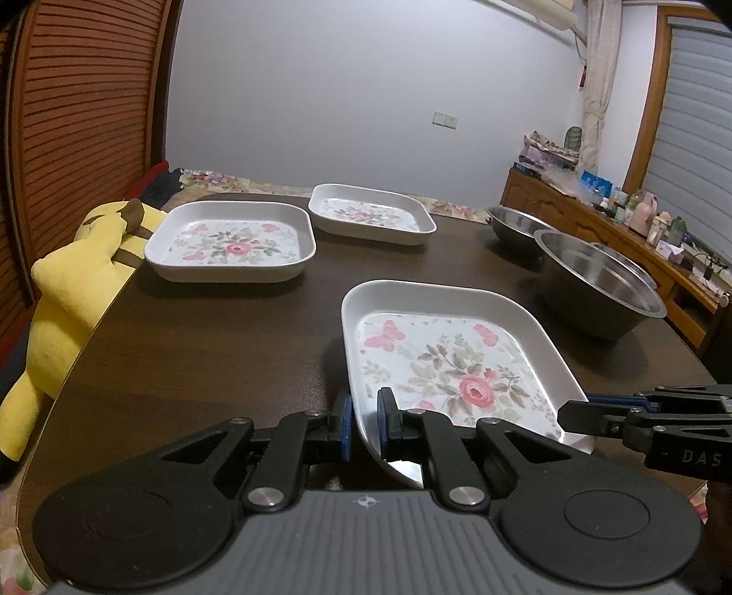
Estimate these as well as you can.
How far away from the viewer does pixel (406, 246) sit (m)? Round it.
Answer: Roughly 0.4 metres from the viewpoint.
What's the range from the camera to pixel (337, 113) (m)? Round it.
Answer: The camera is 1.8 metres from pixel (337, 113).
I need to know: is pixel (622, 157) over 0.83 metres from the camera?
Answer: yes
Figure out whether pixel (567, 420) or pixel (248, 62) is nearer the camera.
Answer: Pixel (567, 420) is the nearer one.
